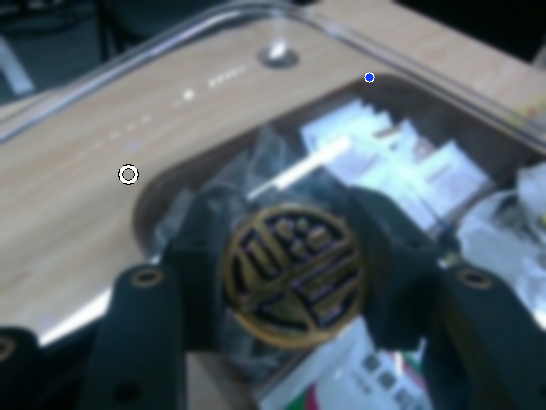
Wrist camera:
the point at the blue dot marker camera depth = 30.3 cm
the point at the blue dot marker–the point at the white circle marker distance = 21.1 cm
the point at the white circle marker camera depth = 29.9 cm
